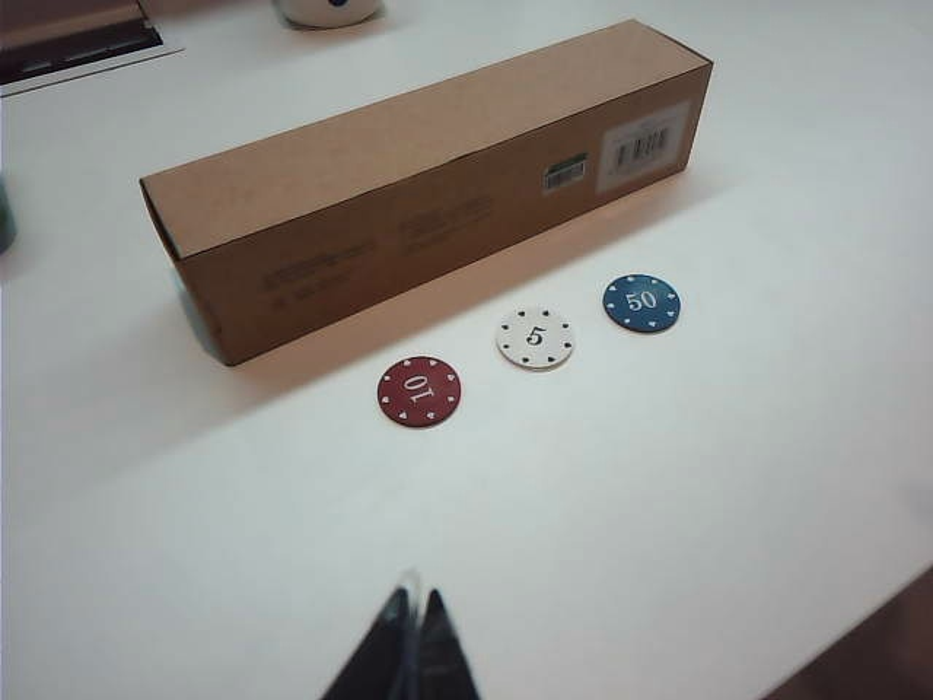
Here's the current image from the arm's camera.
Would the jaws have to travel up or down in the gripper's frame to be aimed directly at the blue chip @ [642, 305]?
down
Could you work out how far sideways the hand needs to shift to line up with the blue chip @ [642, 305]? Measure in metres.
right 0.089
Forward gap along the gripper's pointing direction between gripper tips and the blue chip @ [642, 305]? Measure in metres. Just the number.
0.239
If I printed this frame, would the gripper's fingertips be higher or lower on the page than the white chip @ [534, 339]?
lower
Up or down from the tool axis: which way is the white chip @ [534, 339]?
down
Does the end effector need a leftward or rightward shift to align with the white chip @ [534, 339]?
right
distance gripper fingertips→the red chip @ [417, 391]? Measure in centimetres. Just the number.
20.7
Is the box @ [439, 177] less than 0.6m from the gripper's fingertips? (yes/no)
yes
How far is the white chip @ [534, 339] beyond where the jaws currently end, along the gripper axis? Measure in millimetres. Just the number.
218
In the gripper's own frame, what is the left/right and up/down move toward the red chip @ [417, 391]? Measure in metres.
left 0.020, then down 0.082
